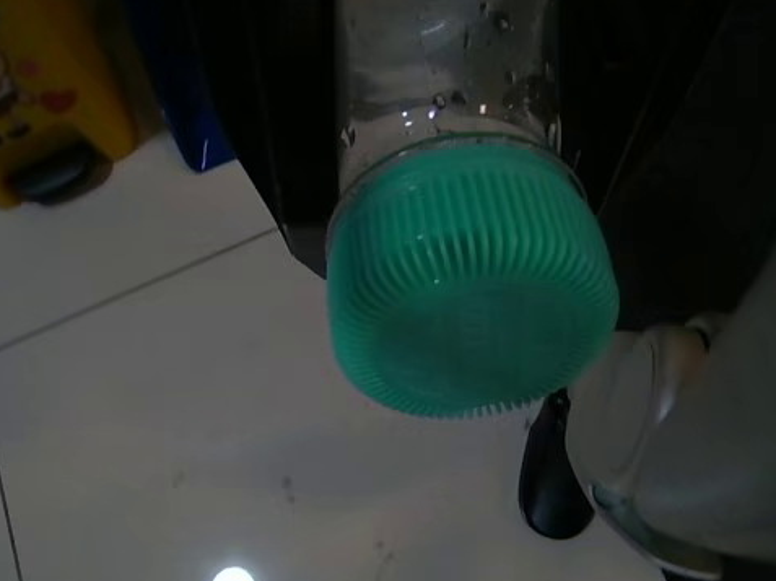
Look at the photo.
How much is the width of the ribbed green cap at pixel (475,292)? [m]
Approx. 0.029 metres.
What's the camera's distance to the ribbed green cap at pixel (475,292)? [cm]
Approx. 6.3 centimetres.
